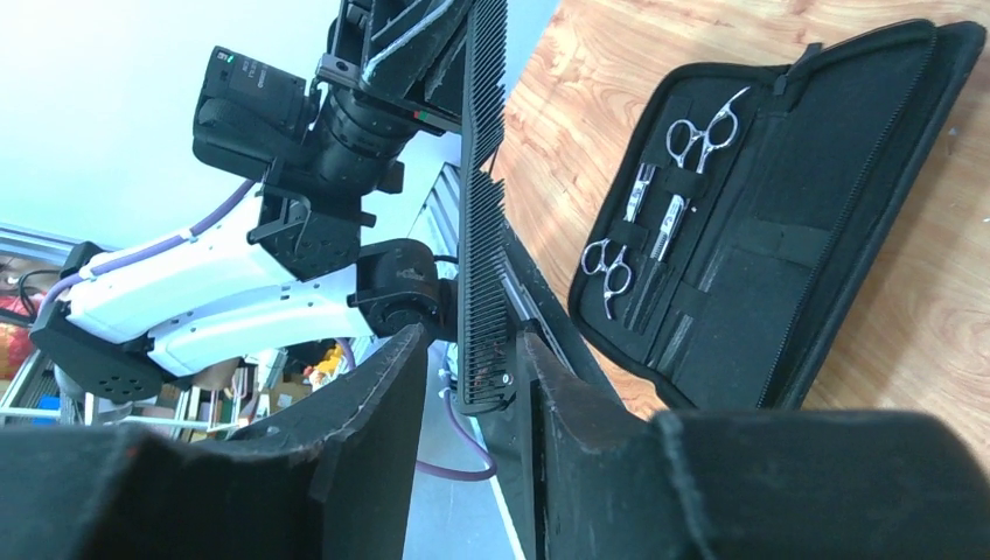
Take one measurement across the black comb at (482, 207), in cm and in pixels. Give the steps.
Physical span: about 1.4 cm
Edges: (461, 207), (503, 207)
Apparent span = 503 - 461 = 42 px
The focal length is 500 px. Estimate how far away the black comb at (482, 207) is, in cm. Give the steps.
Distance from the camera = focal length * physical span / apparent span = 500 * 1.4 / 42 = 16.7 cm
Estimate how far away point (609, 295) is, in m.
0.38
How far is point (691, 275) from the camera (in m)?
0.33
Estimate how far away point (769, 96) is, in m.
0.31
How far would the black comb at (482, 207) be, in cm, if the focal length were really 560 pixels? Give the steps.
Distance from the camera = focal length * physical span / apparent span = 560 * 1.4 / 42 = 18.7 cm
